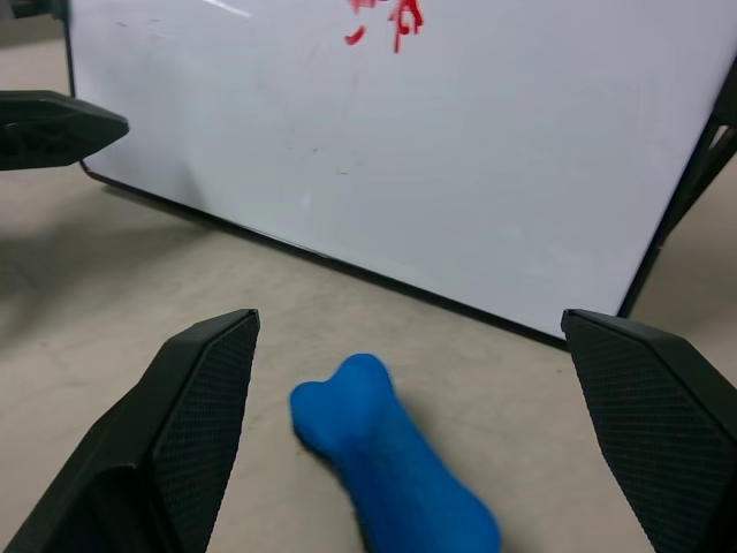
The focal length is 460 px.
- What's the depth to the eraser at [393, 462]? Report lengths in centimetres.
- 13.3 cm or so.
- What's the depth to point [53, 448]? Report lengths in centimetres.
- 15.1 cm or so.
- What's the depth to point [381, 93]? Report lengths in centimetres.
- 18.2 cm or so.
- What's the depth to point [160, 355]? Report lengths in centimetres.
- 7.4 cm or so.
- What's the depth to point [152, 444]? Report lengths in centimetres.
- 5.8 cm or so.
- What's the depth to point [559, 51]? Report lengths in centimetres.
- 15.2 cm or so.
